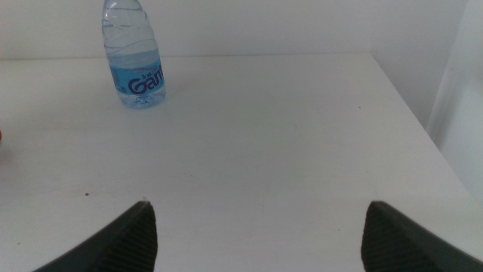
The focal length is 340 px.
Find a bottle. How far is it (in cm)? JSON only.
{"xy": [130, 41], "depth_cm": 42.5}
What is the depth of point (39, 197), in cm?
33.2
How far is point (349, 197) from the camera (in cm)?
32.7
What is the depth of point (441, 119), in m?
0.650
